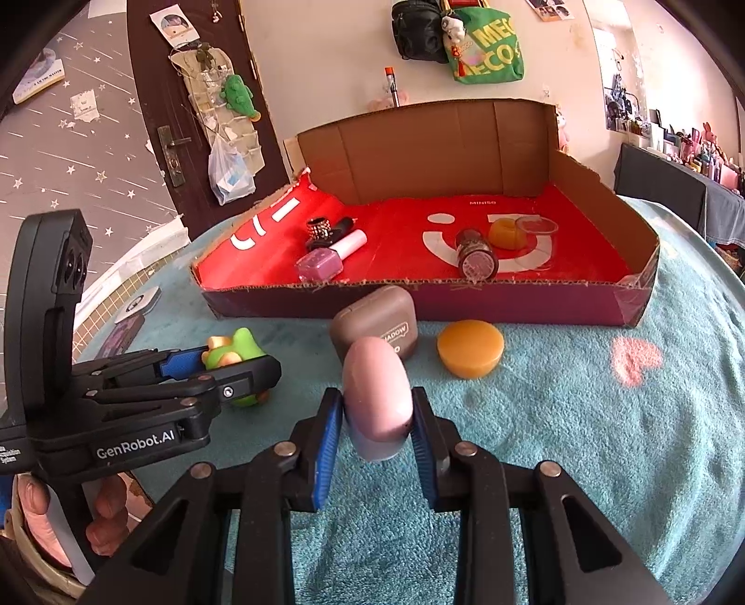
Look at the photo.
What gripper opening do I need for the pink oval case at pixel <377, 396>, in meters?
0.026 m

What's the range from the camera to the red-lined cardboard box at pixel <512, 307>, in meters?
0.158 m

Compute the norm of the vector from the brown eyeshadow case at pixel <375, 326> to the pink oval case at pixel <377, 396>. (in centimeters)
5.0 cm

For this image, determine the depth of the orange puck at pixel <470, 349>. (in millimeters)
145 mm

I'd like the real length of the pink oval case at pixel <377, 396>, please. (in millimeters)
51 mm

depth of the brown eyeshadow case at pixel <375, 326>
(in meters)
0.143 m

